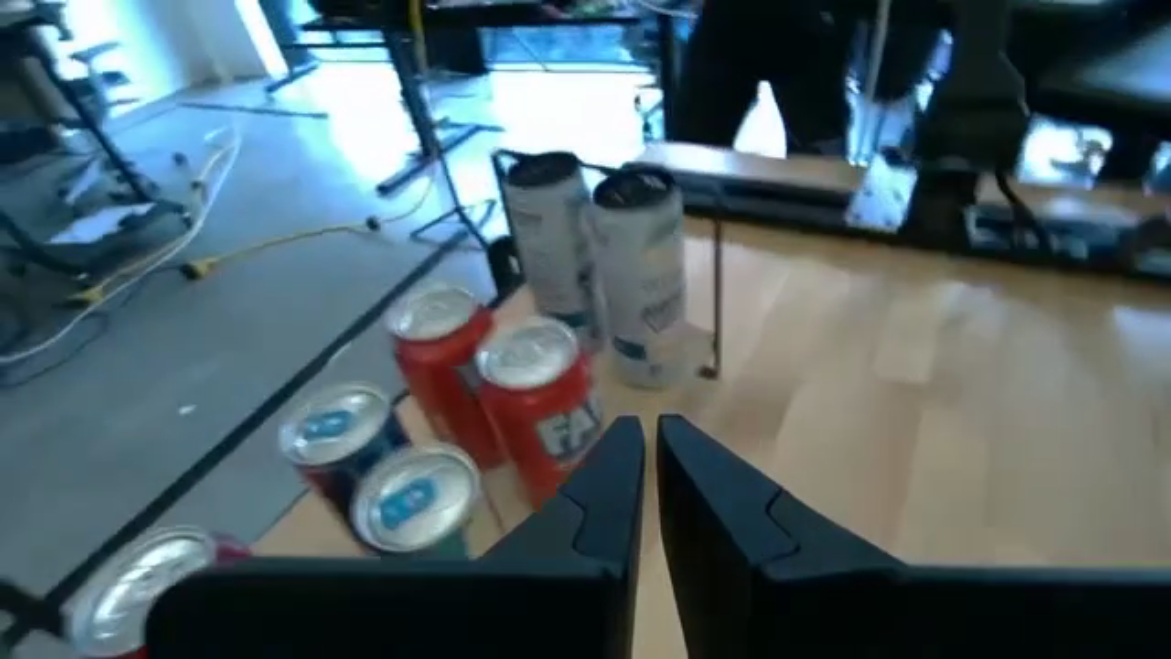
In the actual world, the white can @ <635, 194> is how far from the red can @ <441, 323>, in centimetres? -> About 13.9 cm, straight-line.
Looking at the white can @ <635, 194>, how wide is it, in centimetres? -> It measures about 5.2 cm.
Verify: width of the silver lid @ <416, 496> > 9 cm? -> No.
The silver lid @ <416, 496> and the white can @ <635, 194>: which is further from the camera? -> Looks like the white can.
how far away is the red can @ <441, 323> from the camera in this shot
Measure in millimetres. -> It's 349 mm away.
